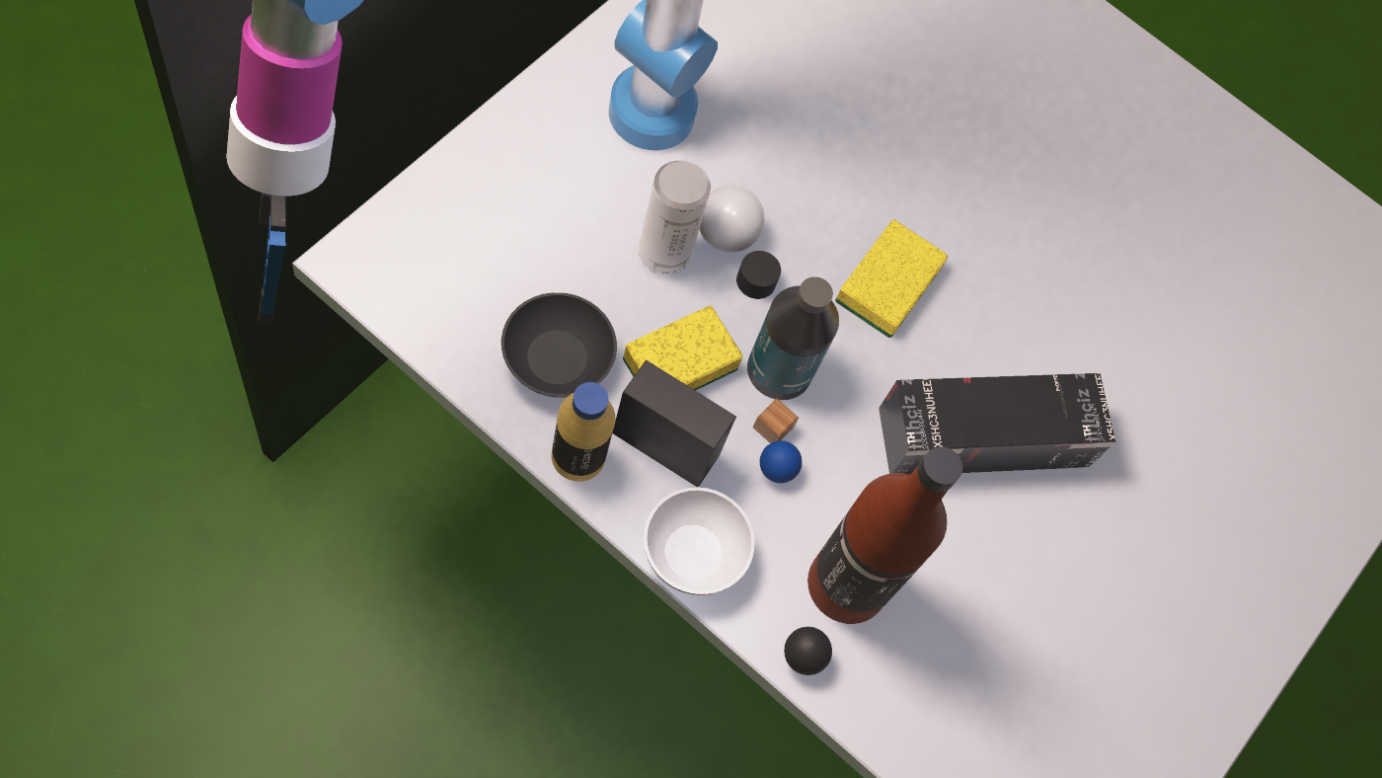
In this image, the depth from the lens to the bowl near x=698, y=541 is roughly one hundred forty-one centimetres.
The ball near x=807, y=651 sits one hundred thirty-five centimetres from the camera.
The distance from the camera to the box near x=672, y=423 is one hundred thirty-six centimetres.
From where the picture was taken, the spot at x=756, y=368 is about one hundred forty-seven centimetres away.
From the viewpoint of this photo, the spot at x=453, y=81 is one hundred seventy-seven centimetres away.
